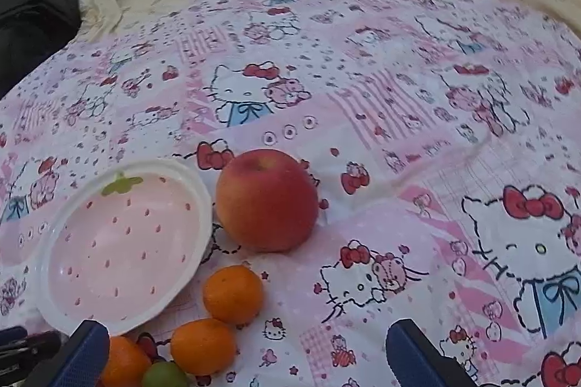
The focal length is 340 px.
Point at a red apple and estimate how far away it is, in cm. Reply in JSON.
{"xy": [265, 195], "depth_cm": 23.9}
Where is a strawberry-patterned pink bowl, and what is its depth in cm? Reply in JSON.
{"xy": [128, 240], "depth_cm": 32.5}
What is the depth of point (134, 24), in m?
0.805
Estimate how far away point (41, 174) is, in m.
0.414
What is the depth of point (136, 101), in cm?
45.7
